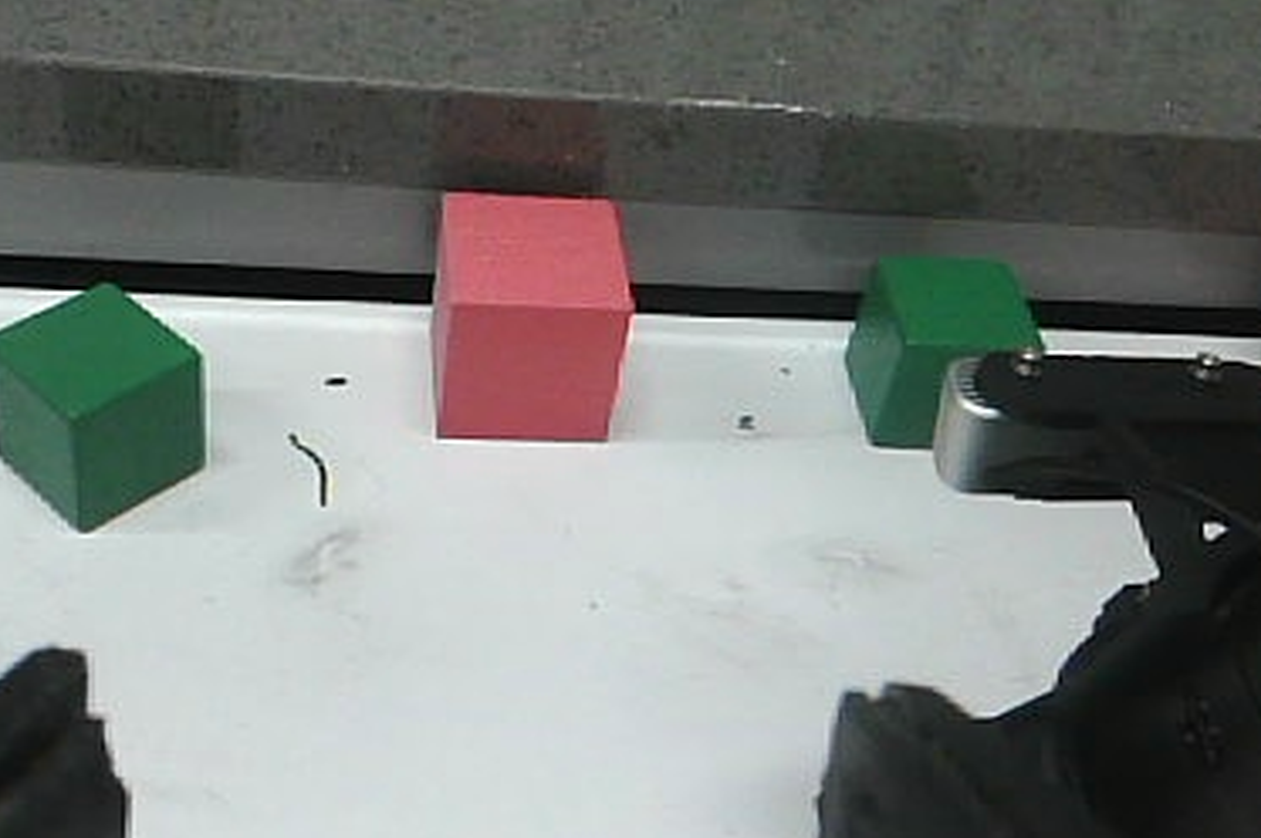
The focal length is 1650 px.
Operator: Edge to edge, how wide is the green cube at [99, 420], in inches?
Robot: 2.8 inches.
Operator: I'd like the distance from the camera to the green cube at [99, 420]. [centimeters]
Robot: 49.2 centimeters.
